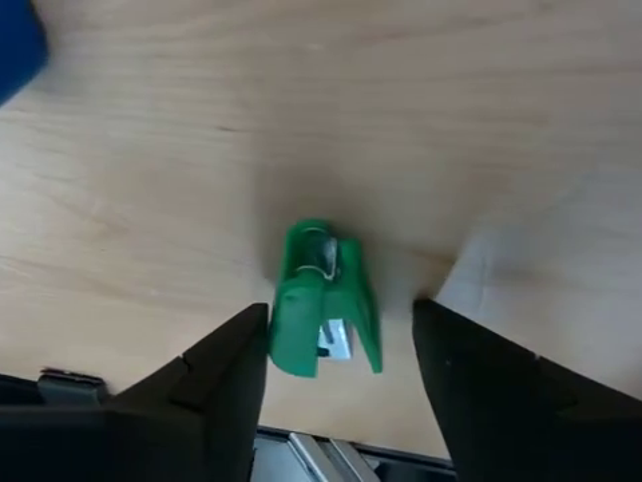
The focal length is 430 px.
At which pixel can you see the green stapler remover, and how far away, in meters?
(324, 319), 0.089 meters

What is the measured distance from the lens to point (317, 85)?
6.8 centimetres

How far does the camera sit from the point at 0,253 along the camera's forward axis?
11.1 centimetres

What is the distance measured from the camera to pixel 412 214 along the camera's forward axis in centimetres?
8.6

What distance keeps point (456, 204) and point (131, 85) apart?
62 mm

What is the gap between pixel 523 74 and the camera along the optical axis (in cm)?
6.3

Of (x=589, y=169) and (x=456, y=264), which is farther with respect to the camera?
(x=456, y=264)

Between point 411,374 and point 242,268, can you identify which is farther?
point 411,374

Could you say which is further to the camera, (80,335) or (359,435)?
(359,435)

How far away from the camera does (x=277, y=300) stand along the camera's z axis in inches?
3.39

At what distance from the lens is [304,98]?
70 millimetres

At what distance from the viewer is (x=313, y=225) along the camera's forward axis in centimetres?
9.0

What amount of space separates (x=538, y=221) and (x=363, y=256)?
0.035 m

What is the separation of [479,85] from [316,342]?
0.057 meters

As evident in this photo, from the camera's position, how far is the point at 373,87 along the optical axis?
0.220 feet

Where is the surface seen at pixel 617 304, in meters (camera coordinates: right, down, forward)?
(0.066, 0.014, 0.099)

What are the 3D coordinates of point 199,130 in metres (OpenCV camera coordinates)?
(-0.022, -0.020, 0.076)

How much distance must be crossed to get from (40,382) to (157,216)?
121 mm
